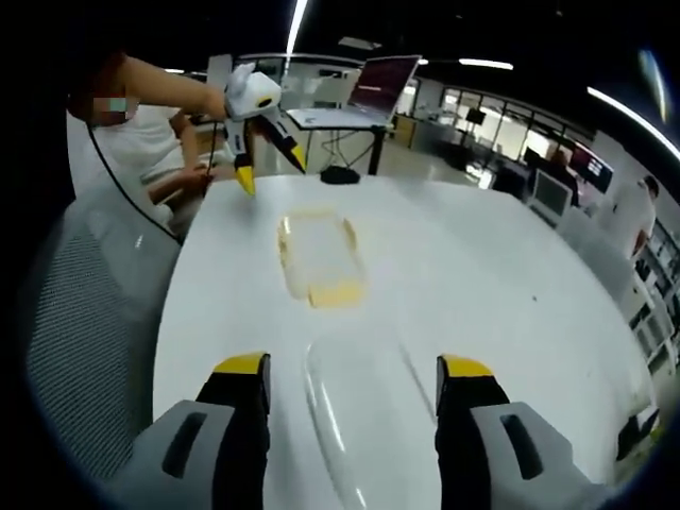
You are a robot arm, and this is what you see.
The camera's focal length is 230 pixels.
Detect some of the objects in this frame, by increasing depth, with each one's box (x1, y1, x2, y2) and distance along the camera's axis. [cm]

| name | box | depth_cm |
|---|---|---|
| clear plastic case | [278, 210, 366, 307] | 30.7 |
| computer monitor | [348, 55, 421, 121] | 55.4 |
| laptop | [287, 55, 421, 130] | 57.8 |
| computer monitor | [465, 108, 486, 125] | 330.4 |

